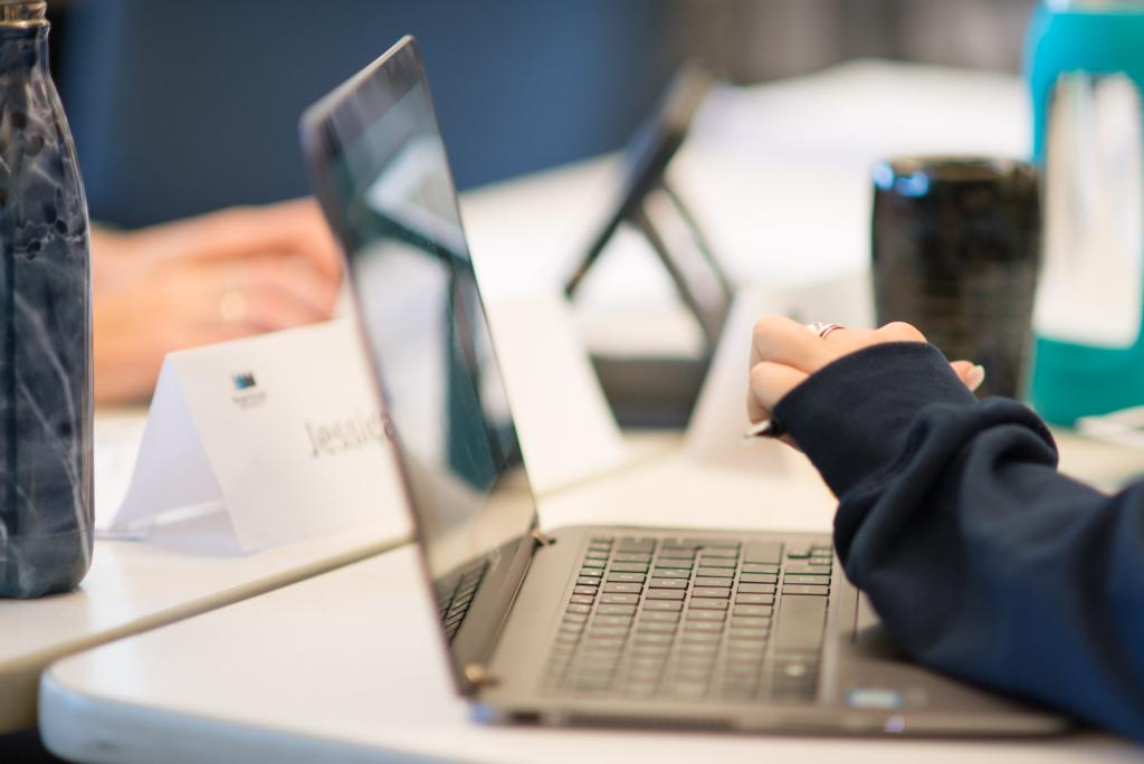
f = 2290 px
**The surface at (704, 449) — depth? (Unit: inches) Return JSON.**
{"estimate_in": 53.7}

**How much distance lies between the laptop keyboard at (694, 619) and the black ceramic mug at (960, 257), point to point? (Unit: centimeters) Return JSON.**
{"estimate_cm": 39.2}

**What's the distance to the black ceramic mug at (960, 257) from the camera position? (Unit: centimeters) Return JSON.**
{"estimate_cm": 131.6}

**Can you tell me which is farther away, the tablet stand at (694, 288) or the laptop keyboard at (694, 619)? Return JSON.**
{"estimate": "tablet stand"}

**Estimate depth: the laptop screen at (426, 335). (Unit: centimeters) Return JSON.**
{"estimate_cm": 99.6}

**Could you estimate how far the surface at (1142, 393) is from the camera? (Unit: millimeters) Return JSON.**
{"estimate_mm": 1387}

